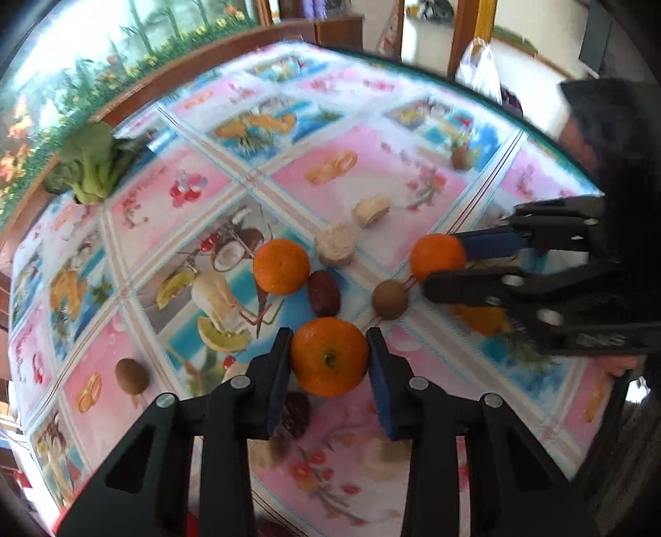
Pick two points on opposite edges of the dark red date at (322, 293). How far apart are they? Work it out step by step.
Physical size ≈ 1.8 cm
Edge pixels: (308, 295), (340, 291)
Apparent size = √((340 - 308)² + (295 - 291)²) = 32 px
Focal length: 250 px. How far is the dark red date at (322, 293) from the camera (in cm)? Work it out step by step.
Depth = focal length · physical size / apparent size = 250 · 1.8 / 32 = 14.1 cm
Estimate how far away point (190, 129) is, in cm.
25.8
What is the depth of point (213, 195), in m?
0.194
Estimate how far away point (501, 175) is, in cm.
19.3
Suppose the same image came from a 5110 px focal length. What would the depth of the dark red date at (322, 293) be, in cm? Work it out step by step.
Depth = focal length · physical size / apparent size = 5110 · 1.8 / 32 = 287.4 cm
